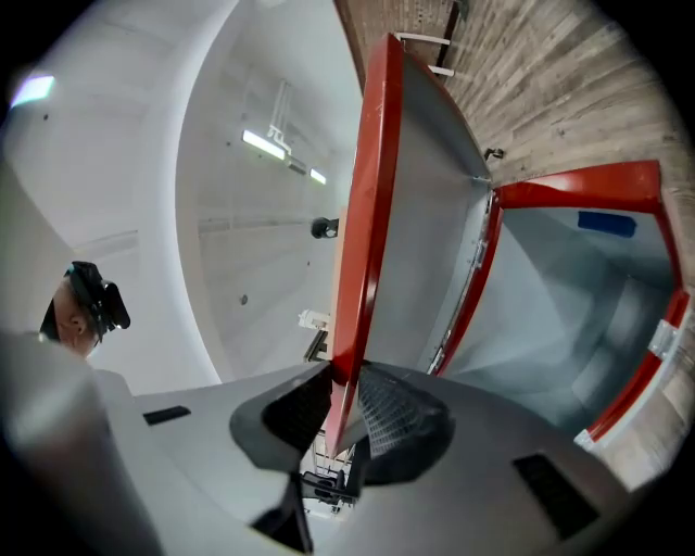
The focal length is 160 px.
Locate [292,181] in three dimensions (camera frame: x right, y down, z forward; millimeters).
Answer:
(-1559, -2891, 4213)

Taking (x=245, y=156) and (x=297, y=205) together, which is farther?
(x=297, y=205)

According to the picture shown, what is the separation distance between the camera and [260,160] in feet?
9.425

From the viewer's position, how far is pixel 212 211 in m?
2.220

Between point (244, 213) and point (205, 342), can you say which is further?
point (244, 213)

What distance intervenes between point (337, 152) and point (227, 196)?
4.148 meters

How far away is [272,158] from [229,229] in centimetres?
205.8

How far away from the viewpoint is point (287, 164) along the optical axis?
3061 millimetres

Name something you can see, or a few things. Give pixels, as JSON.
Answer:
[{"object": "box", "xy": [554, 293]}, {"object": "lid", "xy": [363, 217]}]

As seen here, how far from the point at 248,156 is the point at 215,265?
2.263 m

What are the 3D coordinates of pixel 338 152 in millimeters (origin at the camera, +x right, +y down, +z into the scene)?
(-281, -4426, 4784)

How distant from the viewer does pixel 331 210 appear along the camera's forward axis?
601.1 cm

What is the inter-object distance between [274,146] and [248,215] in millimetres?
1510

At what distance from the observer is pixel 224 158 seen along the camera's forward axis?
6.820ft

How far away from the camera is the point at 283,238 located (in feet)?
14.526

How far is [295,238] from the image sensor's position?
5.063 meters

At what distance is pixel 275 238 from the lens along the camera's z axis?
4.044 m

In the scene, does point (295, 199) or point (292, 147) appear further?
point (295, 199)
